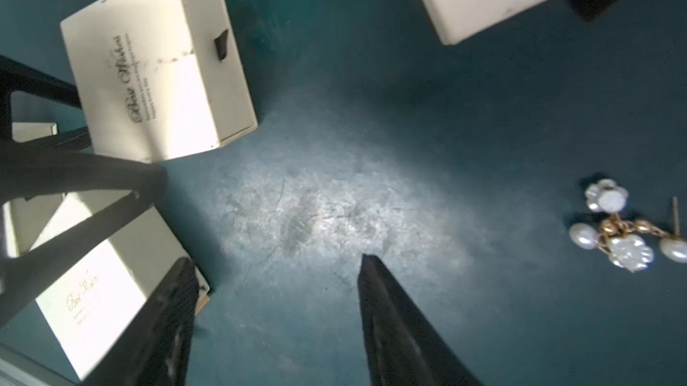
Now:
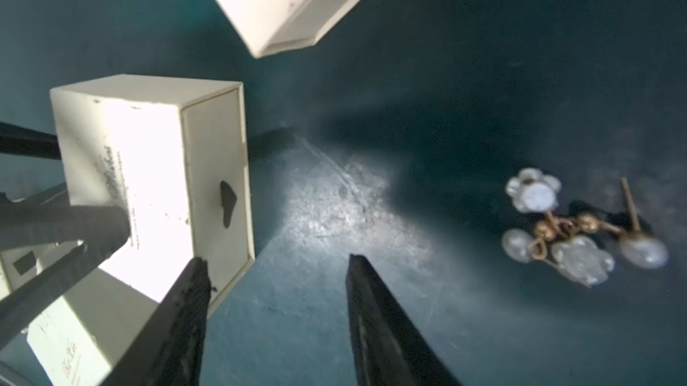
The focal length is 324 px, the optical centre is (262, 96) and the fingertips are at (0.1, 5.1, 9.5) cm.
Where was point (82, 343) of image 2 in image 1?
[110, 276]
